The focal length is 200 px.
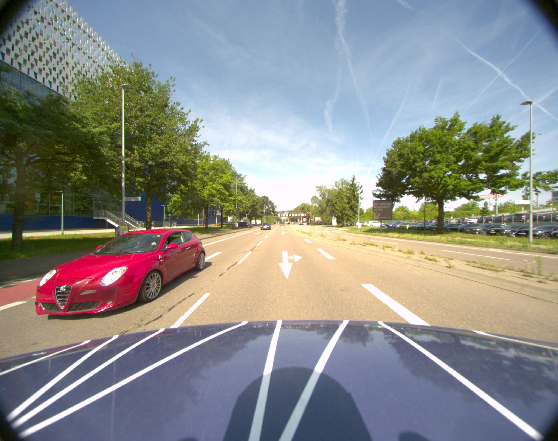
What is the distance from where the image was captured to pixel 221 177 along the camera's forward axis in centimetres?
3541

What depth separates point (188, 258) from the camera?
5695mm

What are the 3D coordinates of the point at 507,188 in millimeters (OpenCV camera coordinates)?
(24518, -3655, 21170)

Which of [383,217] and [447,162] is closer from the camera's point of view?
[447,162]

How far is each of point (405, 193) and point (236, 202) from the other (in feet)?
103

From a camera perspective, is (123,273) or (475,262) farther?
(475,262)

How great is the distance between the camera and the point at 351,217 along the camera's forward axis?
5088 centimetres

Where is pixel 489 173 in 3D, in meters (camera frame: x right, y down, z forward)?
(20.55, -4.82, 19.28)

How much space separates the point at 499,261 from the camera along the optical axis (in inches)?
317

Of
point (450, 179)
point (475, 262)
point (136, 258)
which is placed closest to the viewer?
point (136, 258)

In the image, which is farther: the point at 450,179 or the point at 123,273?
the point at 450,179

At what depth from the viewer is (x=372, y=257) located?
336 inches

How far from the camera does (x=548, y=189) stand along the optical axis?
17308 mm

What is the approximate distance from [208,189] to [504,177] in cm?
3691

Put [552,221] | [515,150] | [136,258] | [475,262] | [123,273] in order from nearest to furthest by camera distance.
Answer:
[123,273] → [136,258] → [475,262] → [515,150] → [552,221]

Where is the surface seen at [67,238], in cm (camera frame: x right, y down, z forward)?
(-1836, 135, 1693)

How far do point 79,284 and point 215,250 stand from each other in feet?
27.8

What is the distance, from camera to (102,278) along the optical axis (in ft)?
11.3

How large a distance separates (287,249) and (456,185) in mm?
17565

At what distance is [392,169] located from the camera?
22.5 metres

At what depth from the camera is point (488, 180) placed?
69.4ft

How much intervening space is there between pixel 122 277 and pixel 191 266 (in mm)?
2222

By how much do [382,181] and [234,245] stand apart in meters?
21.4
